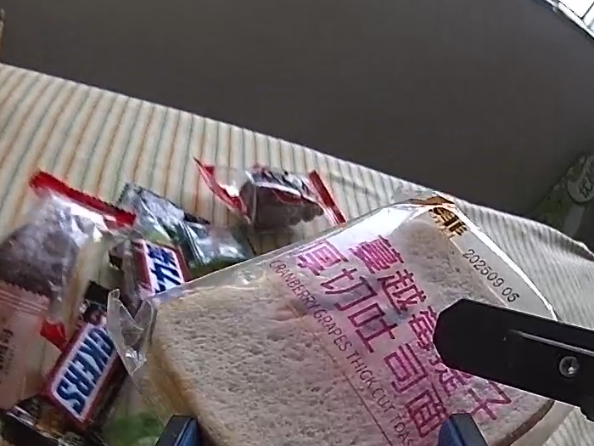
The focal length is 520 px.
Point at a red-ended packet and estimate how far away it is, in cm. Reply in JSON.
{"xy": [274, 199], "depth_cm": 27.9}
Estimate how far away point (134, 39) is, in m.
0.622
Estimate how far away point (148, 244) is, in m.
0.222
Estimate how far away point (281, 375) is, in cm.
11.8
